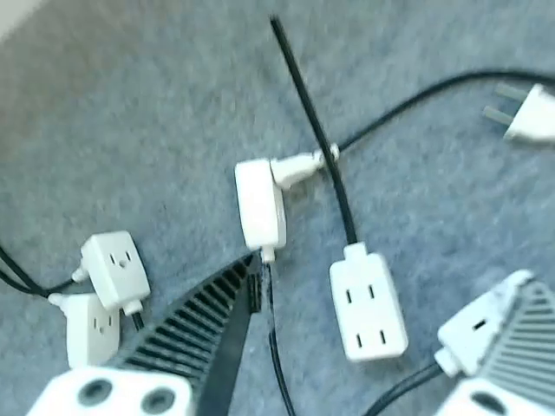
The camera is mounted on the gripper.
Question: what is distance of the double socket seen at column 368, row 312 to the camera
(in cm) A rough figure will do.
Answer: 21 centimeters

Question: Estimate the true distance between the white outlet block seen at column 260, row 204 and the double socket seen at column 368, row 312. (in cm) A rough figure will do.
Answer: 9 centimeters

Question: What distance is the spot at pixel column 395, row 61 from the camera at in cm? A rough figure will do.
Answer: 25 centimeters

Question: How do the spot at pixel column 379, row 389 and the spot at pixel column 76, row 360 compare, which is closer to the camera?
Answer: the spot at pixel column 379, row 389

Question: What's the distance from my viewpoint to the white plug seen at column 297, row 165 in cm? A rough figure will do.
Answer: 25 centimeters

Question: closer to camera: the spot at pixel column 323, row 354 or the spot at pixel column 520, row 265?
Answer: the spot at pixel column 520, row 265

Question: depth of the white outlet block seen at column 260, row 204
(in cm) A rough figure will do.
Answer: 24 centimeters

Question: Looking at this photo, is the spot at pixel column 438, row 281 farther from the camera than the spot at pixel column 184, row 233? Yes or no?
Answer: no

